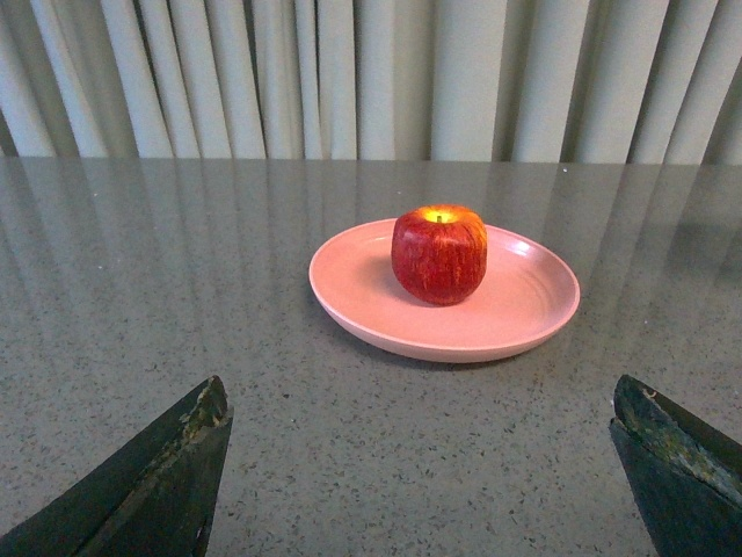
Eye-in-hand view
Operator: The gripper tips — how far from the plate at 522,315?
Robot: Approx. 9.9 inches.
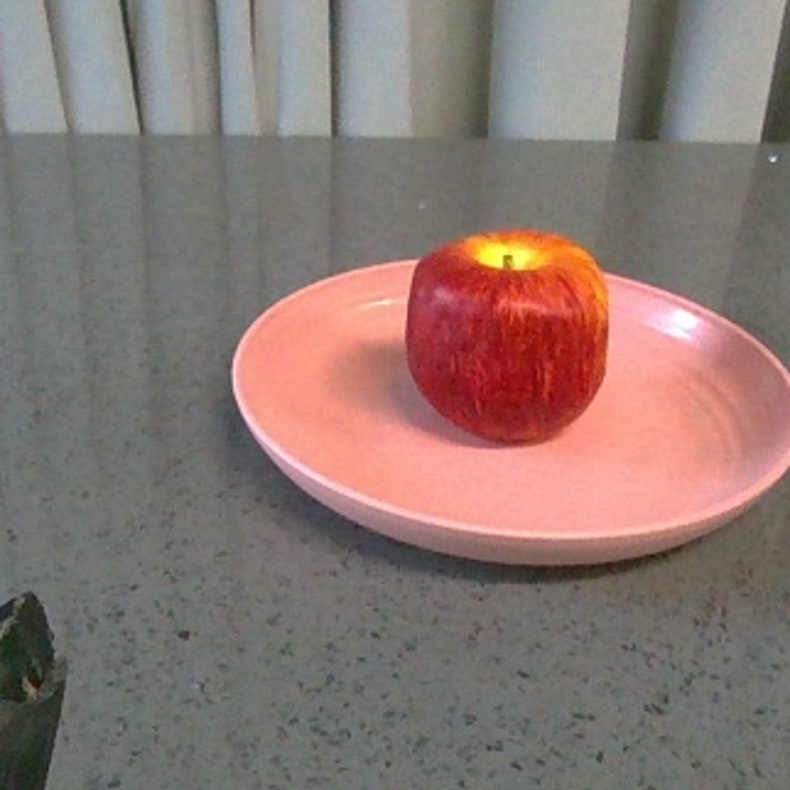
Operator: The gripper tips — how far from the apple at 506,337?
Robot: Approx. 8.4 inches.
